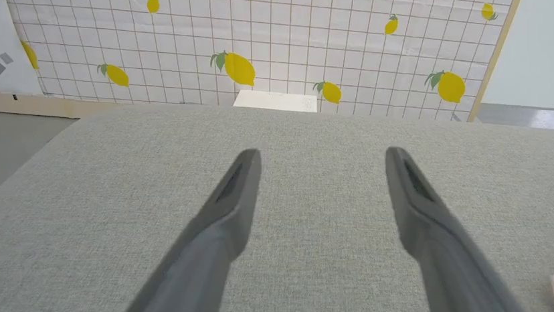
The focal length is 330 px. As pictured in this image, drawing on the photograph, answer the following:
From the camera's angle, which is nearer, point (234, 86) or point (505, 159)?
point (505, 159)

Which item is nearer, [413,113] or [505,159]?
[505,159]

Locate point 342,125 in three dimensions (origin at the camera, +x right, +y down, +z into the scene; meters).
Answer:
(0.078, -0.037, 0.380)

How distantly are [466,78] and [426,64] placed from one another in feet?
0.409

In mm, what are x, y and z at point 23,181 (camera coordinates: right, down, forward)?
(-229, 23, 313)

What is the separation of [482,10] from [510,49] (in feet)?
0.991

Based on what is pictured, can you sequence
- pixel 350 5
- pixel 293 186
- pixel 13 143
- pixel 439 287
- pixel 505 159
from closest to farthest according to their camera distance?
1. pixel 439 287
2. pixel 293 186
3. pixel 505 159
4. pixel 350 5
5. pixel 13 143

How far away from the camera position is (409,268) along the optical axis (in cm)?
21.5

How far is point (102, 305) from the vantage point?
8.09 inches

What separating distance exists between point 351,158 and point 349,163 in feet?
0.034

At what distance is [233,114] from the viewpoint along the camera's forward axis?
0.402 meters

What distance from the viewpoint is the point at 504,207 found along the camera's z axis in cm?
26.0

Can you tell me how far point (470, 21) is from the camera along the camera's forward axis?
752 mm

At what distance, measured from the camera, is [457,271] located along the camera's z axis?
0.066 metres

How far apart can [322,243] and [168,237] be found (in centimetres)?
11.0

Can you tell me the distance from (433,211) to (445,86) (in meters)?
0.919

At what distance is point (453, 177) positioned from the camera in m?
0.292

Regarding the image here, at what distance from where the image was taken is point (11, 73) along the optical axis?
97.3cm

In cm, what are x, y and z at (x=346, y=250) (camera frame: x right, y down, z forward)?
(4.9, 6.6, 23.0)

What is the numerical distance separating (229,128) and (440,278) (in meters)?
0.319

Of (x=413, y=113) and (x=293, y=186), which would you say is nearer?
(x=293, y=186)

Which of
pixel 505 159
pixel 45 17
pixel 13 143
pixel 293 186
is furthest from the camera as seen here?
pixel 13 143

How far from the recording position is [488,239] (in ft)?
0.763
